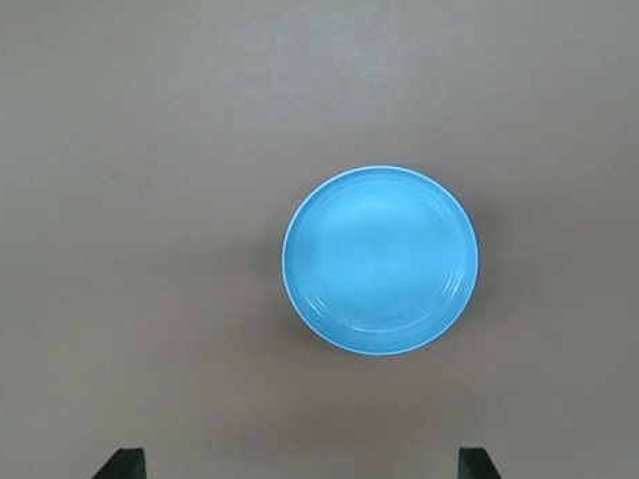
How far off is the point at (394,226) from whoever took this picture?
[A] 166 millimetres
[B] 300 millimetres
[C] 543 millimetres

[C]

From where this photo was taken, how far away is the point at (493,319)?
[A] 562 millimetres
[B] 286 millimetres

[A]

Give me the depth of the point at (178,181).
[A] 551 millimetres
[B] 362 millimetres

[A]

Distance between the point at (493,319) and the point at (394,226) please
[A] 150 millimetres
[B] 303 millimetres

[A]

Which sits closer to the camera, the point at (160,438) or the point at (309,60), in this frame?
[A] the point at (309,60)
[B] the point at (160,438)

[A]

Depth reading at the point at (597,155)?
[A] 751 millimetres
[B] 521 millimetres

[B]

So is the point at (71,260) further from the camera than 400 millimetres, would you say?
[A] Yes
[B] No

[A]

